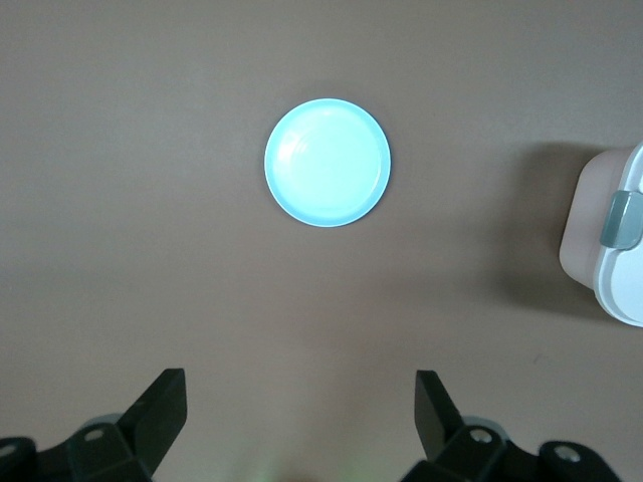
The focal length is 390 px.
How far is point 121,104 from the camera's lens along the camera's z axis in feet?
1.936

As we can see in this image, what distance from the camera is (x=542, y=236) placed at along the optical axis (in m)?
0.594

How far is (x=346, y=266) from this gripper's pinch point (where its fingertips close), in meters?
0.456

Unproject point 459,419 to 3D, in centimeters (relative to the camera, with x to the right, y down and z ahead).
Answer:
(4.1, 5.3, 11.7)

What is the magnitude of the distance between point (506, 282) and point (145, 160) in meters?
0.597

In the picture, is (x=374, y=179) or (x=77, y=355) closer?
(x=374, y=179)

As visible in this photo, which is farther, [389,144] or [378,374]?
[378,374]

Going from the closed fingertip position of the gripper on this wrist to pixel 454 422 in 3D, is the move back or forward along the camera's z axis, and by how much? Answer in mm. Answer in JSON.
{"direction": "back", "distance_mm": 48}

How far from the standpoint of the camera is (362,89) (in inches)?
22.44

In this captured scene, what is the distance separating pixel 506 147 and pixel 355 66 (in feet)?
0.830

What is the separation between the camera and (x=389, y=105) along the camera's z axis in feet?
1.877

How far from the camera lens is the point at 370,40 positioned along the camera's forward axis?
557 millimetres

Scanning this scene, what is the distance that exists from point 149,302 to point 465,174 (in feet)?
1.790

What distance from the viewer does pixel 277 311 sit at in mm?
635

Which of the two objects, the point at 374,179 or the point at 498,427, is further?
the point at 498,427

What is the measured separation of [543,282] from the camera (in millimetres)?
606

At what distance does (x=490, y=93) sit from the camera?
0.561 meters

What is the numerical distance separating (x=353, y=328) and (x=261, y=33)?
18.53 inches

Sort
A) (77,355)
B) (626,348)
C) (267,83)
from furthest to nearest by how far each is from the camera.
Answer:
(77,355) → (626,348) → (267,83)

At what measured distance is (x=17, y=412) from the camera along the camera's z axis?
692 mm

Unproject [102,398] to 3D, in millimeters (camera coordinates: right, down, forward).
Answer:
(-391, 269, 680)

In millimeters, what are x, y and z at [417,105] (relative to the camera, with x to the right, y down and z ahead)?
(136, -205, 570)

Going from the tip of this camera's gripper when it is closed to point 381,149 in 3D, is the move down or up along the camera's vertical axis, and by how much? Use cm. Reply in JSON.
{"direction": "up", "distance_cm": 20.3}

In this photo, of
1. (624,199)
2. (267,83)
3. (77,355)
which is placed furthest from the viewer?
(77,355)

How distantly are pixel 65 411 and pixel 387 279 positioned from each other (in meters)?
0.614

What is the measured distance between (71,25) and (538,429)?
97.5cm

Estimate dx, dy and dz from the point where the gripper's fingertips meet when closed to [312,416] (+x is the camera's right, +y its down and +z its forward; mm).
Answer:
(-10, 231, 501)
